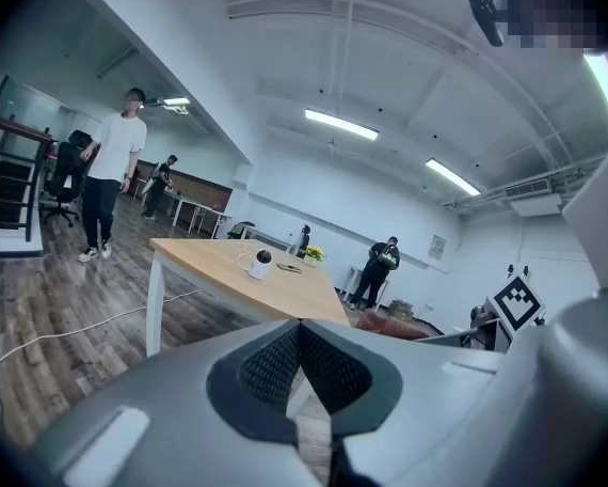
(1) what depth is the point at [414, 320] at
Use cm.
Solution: Depth: 343.8cm.
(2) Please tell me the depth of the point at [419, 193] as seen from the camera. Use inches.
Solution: 135.7in.
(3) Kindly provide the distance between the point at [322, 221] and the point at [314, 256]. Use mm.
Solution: ~2439mm
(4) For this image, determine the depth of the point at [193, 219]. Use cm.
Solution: Somewhere near 347.2cm.
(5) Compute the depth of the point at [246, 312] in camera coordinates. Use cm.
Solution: Looks like 46.5cm.
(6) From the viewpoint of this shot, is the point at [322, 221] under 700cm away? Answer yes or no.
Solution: yes
